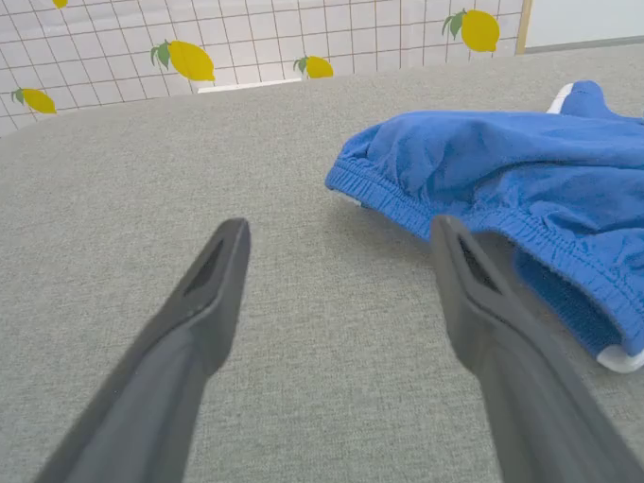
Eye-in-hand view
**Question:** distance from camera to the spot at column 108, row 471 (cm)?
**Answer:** Around 5.7 centimetres

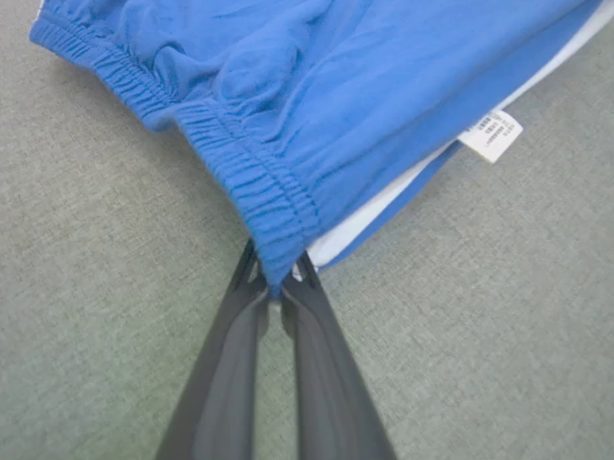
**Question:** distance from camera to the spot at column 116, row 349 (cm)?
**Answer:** Around 11.4 centimetres

